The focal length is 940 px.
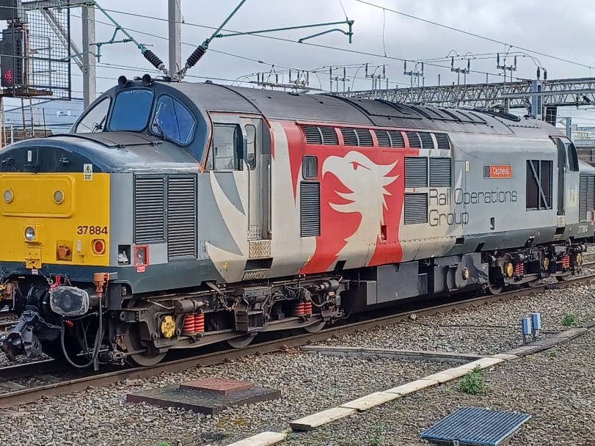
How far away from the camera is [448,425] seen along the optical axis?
29.9ft

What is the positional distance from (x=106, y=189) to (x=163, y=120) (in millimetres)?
1859

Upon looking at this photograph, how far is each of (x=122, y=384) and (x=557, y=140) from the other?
44.7ft

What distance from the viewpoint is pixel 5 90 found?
57.5 ft

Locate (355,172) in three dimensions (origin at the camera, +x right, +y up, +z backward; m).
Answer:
(0.92, 0.81, -14.92)

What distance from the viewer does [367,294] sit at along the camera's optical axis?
15.7 metres

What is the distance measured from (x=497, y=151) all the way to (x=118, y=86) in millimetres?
8810

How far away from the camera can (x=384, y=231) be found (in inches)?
619

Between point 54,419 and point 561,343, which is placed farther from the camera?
point 561,343

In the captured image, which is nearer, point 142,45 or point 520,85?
point 142,45

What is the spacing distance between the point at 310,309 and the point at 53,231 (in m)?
4.62

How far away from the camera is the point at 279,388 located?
450 inches

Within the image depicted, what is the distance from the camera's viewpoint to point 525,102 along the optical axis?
56.6 m

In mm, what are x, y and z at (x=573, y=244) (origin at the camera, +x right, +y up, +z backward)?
(6652, -525, -22811)

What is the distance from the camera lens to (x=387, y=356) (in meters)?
13.4

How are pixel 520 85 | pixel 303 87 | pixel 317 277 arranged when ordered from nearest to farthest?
pixel 317 277 → pixel 303 87 → pixel 520 85

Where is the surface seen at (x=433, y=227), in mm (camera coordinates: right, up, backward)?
(2486, -88, -17180)

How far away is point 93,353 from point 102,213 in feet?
5.89

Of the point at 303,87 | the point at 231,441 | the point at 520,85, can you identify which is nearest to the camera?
the point at 231,441

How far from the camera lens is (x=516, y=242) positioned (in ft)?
65.8

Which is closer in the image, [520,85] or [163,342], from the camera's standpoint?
[163,342]

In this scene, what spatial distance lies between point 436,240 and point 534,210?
166 inches

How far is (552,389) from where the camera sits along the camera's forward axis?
425 inches
